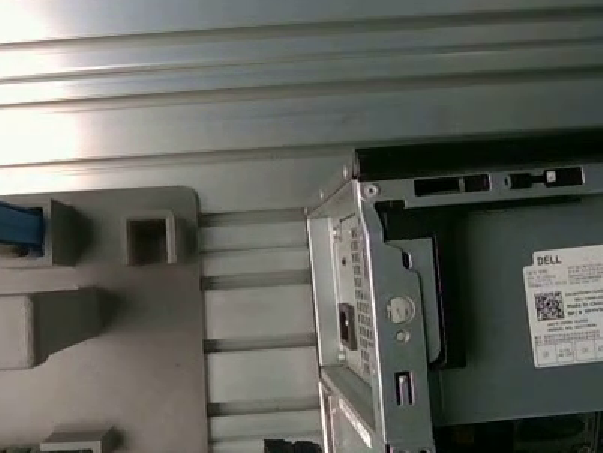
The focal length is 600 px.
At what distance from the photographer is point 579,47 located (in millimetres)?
402

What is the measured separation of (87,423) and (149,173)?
0.527ft

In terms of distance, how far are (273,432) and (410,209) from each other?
0.211m

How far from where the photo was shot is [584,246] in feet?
0.749

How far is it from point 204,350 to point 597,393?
222mm

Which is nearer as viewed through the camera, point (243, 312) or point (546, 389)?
point (546, 389)

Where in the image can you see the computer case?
(366, 323)

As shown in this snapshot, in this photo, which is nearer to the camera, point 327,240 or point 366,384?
point 366,384

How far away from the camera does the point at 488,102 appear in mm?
393

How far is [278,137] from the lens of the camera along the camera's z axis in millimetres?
380

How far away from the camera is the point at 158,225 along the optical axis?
13.36 inches

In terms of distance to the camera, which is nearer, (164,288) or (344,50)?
(164,288)

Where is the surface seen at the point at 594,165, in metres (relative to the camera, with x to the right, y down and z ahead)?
(0.104, -0.021, 0.221)

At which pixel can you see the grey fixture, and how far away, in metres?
(158,368), 0.358 metres

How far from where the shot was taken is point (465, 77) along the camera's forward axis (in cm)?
39.4

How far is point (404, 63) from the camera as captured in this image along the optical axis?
1.282 ft

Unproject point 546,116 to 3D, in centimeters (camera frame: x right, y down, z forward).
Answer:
(15.6, -7.1, 39.6)

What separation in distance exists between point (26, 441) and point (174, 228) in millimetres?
165

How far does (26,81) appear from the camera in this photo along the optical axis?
0.368 metres
